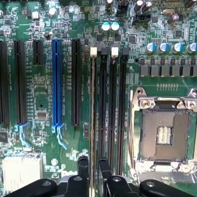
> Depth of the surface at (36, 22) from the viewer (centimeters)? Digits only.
20.1
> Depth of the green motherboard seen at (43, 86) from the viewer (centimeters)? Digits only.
20.7
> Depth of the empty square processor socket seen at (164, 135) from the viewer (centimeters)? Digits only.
21.3
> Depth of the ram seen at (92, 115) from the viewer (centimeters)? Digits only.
20.7
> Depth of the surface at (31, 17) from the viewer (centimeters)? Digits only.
20.0
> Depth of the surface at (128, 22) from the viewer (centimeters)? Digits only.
20.4
